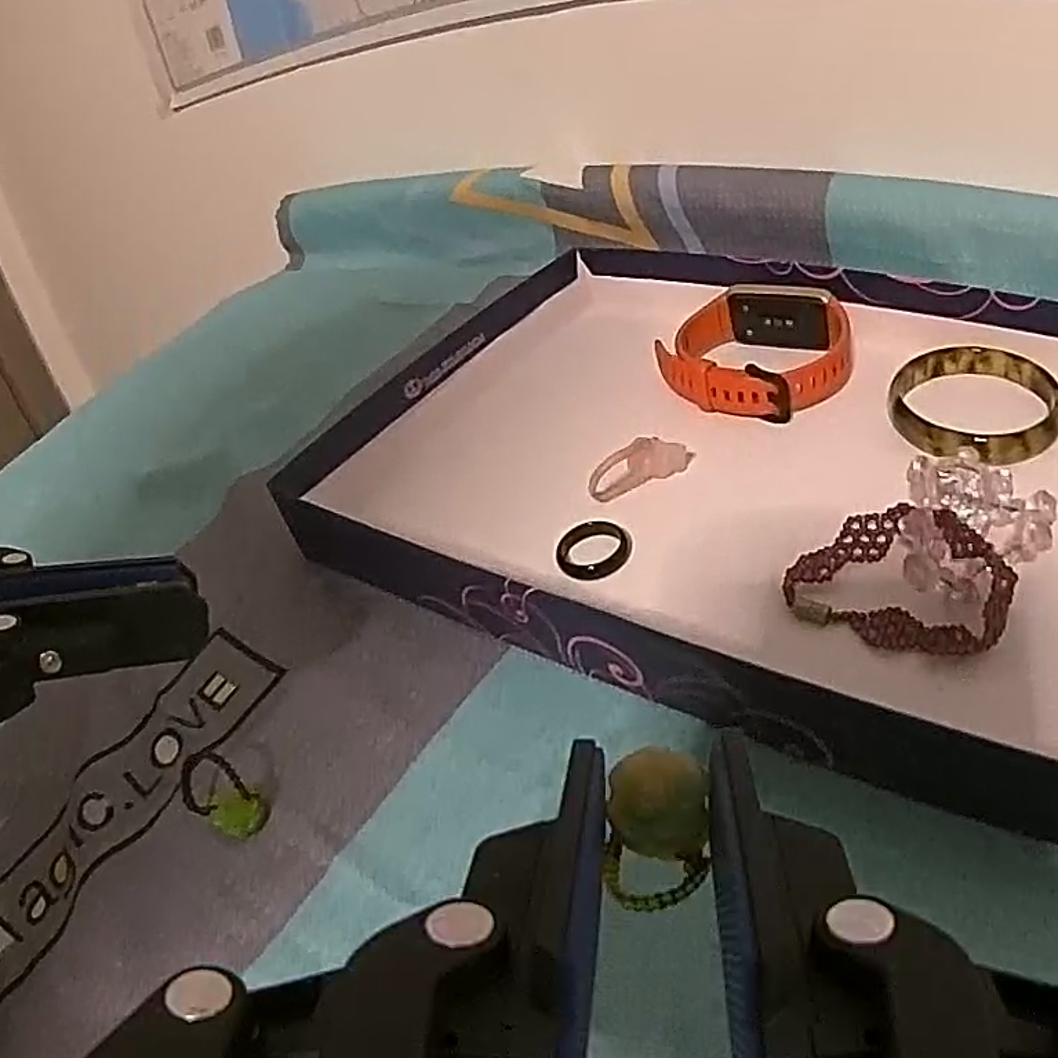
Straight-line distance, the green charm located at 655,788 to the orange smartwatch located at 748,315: 24.1 cm.
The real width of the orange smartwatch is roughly 7.2 cm.
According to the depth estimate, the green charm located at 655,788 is 12.0 cm from the camera.
